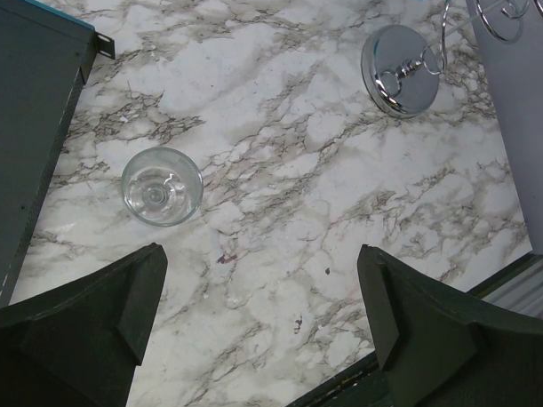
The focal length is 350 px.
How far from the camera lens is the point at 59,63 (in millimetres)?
332

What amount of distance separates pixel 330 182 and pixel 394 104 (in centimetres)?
16.5

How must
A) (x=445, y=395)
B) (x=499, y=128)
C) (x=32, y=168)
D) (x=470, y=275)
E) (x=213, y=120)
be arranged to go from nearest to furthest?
(x=445, y=395) → (x=32, y=168) → (x=213, y=120) → (x=470, y=275) → (x=499, y=128)

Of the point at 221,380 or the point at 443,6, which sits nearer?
the point at 221,380

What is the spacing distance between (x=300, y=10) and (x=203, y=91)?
0.651ft

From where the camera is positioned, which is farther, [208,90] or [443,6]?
[443,6]

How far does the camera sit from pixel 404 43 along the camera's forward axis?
545mm

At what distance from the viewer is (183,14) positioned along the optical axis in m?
0.430

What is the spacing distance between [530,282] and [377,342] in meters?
0.721

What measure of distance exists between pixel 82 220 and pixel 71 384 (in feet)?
1.080

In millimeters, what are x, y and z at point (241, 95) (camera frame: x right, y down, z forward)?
(-39, -139, 452)

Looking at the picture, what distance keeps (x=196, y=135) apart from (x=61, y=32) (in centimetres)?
16.4

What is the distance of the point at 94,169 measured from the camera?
0.378 m

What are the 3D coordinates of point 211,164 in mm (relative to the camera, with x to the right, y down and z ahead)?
(-74, -47, 429)

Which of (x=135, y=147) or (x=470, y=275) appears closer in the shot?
(x=135, y=147)

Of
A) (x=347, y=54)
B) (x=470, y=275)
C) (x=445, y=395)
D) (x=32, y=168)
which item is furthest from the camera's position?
(x=470, y=275)

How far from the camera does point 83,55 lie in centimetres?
34.3

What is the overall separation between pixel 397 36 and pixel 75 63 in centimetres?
45.4

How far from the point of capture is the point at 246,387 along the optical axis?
0.425 meters

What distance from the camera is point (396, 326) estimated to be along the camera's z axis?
0.102 m

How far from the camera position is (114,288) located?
0.331 feet

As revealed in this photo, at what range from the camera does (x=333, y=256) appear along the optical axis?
1.602 feet

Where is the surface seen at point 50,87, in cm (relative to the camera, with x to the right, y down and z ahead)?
(-20.7, -10.9, 32.8)
